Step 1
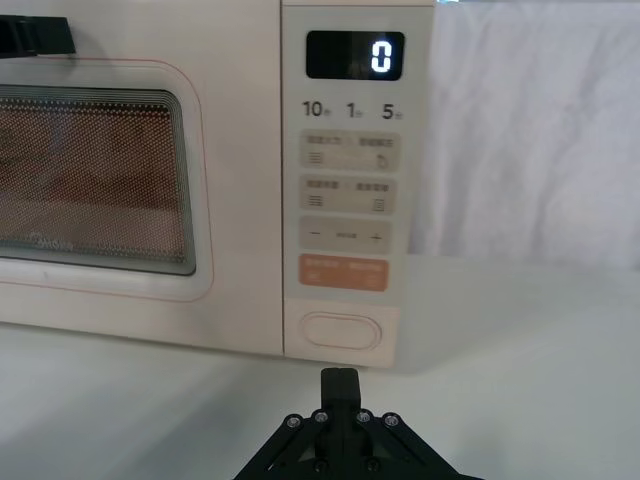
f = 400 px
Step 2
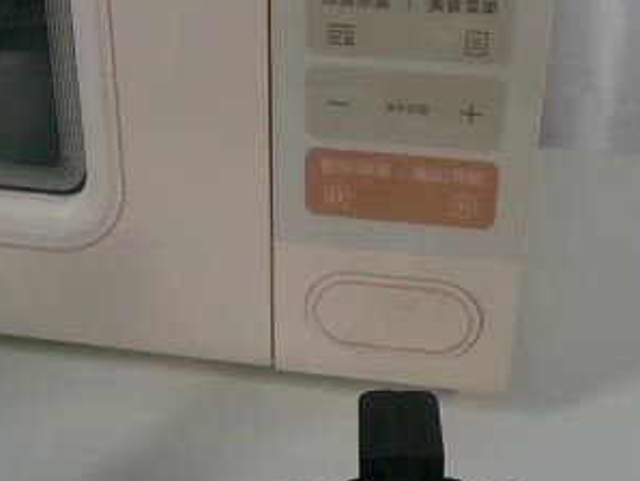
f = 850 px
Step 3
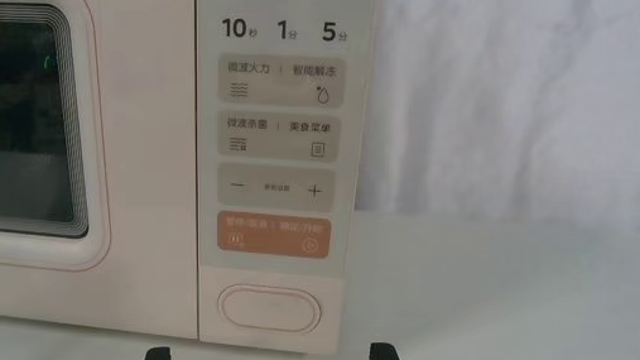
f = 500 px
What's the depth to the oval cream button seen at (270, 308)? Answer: About 278 millimeters
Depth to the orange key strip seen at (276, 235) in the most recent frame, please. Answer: About 259 millimeters
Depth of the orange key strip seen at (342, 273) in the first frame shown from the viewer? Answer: About 260 millimeters
